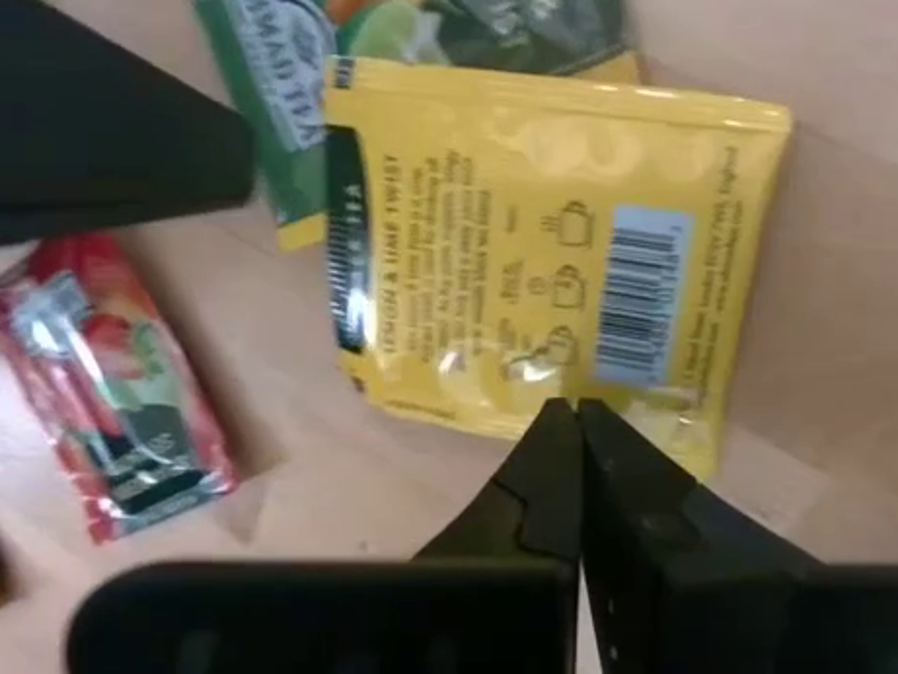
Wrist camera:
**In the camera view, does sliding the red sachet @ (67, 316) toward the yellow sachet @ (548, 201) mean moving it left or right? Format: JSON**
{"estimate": "right"}

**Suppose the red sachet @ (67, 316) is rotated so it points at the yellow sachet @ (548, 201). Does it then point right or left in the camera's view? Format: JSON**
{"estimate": "right"}

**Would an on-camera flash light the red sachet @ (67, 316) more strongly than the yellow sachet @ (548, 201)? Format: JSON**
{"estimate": "no"}

